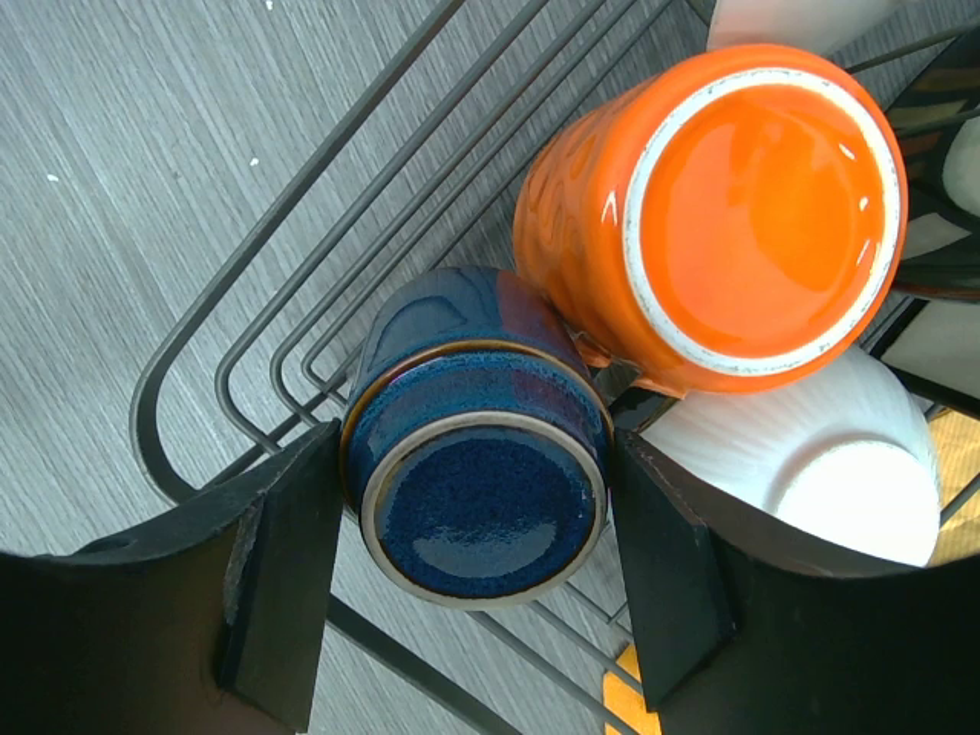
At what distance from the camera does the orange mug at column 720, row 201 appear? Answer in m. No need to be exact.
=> It's about 0.13 m away.
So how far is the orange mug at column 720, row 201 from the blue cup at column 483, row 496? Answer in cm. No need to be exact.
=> I get 8 cm.
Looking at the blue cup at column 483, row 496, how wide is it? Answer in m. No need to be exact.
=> 0.06 m
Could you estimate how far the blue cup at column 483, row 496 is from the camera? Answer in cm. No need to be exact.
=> The blue cup at column 483, row 496 sits about 12 cm away.
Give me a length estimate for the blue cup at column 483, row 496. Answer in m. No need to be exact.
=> That's around 0.09 m.
